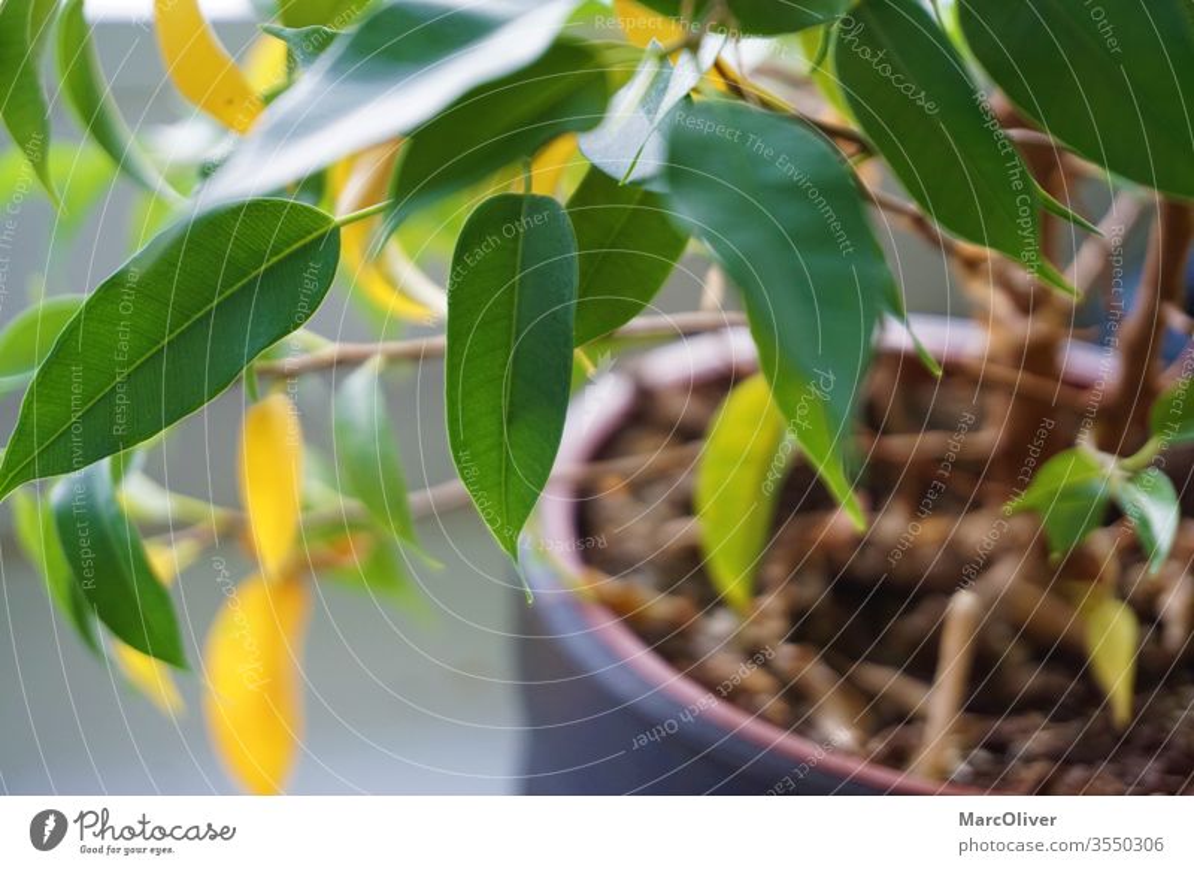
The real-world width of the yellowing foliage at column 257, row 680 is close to 2.0 cm.
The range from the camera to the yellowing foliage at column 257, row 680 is 37.3 cm.
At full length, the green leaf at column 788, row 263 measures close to 7.1 cm.
